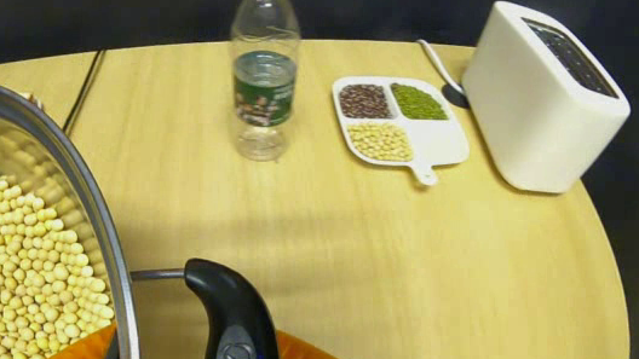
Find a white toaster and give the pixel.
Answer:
[542,92]

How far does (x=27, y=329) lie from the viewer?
0.427 ft

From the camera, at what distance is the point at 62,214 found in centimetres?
16.0

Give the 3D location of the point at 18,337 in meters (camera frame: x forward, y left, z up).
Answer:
(0.127, 0.131, -0.091)

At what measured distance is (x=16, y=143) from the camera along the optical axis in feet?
0.469

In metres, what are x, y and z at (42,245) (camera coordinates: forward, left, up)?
(0.153, 0.133, -0.041)

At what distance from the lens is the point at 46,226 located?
15.8 centimetres

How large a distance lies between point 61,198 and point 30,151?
0.031m

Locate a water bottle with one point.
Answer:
(263,68)

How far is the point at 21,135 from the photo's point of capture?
137 mm

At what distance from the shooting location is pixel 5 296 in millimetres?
134

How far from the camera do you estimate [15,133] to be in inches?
5.41

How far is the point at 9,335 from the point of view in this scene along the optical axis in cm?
12.6

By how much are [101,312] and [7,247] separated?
68mm
